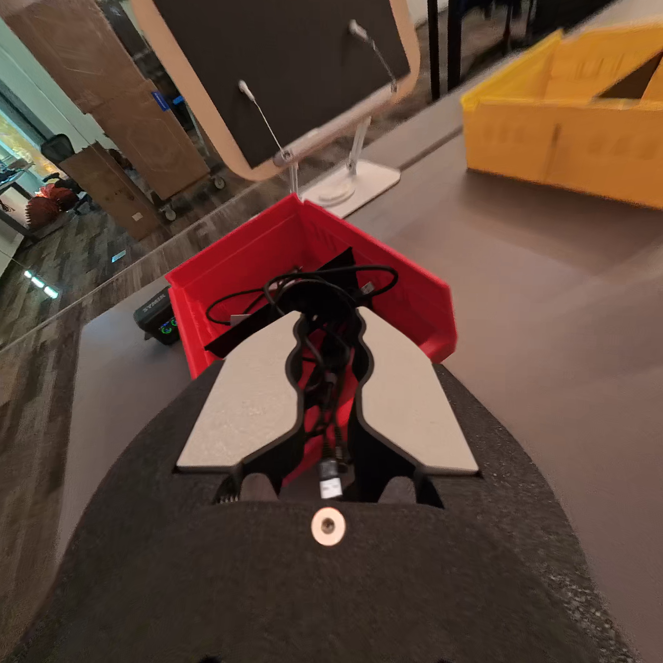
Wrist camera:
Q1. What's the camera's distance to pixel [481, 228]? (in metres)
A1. 0.383 meters

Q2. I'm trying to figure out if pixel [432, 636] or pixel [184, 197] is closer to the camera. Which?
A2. Pixel [432, 636]

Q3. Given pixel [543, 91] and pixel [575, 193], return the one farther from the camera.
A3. Pixel [543, 91]

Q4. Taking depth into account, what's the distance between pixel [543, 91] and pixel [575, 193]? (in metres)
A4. 0.253 meters

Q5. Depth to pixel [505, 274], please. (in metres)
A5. 0.326 meters

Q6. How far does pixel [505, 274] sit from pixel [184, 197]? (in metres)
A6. 3.713 meters

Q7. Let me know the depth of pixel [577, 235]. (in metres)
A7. 0.327 meters

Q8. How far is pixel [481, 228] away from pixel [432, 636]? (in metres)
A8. 0.436 meters

